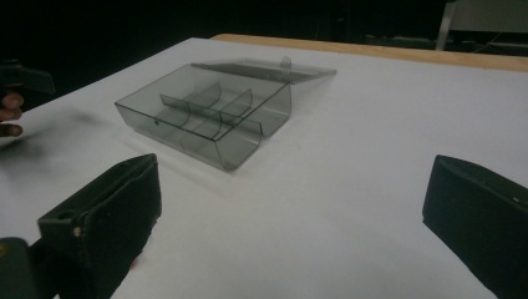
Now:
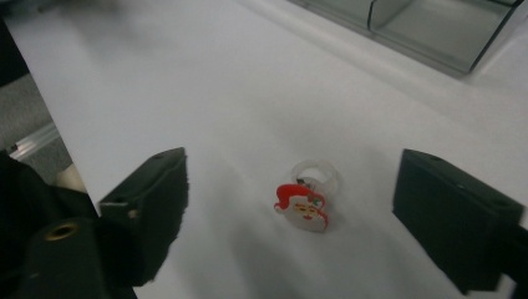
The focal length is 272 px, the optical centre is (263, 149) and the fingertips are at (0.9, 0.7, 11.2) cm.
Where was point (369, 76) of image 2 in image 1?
[184, 178]
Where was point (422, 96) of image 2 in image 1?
[208, 185]
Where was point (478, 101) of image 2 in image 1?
[235, 183]
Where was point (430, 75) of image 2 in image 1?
[216, 173]
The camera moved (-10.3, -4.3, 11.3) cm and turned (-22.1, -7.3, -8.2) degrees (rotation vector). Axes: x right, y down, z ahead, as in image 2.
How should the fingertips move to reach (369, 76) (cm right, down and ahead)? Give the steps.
Same point in image 1: (184, 178)
Lens distortion: small
Corrected for the turn = (184, 178) rotated by (22.1, 7.3, 8.2) degrees = (223, 62)
Disparity in x = 223 - 369 = -146 px
Pixels from centre = 223 - 263 = -40 px
Depth = (focal length * move right - pixels from centre * move ahead) / disparity = (272 * (-10.3) - (-40) * 11.3) / (-146) = (-2801.6 - (-452)) / (-146) = -2349.6 / (-146) = 16.1 cm
Right of the camera = (x - centre x) * depth / focal length = (369 - 263) * 16.1 / 272 = 6.3 cm
Down from the camera = (y - centre y) * depth / focal length = (76 - 149) * 16.1 / 272 = -4.3 cm
From the fingertips = (right, down, depth) - fingertips = (6.3, -4.3, 16.1) - (0.9, 0.7, 11.2) = (5.4, -5.0, 4.9) cm
Between the fingers? no
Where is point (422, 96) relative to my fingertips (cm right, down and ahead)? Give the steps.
Same point in image 1: (208, 185)
Lens distortion: small
Corrected for the turn = (208, 185) rotated by (22.1, 7.3, 8.2) degrees = (246, 73)
Disparity in x = 246 - 422 = -176 px
Pixels from centre = 246 - 263 = -17 px
Depth = (focal length * move right - pixels from centre * move ahead) / disparity = (272 * (-10.3) - (-17) * 11.3) / (-176) = (-2801.6 - (-192.1)) / (-176) = -2609.5 / (-176) = 14.8 cm
Right of the camera = (x - centre x) * depth / focal length = (422 - 263) * 14.8 / 272 = 8.7 cm
Down from the camera = (y - centre y) * depth / focal length = (96 - 149) * 14.8 / 272 = -2.9 cm
From the fingertips = (right, down, depth) - fingertips = (8.7, -2.9, 14.8) - (0.9, 0.7, 11.2) = (7.8, -3.6, 3.6) cm
Between the fingers? no
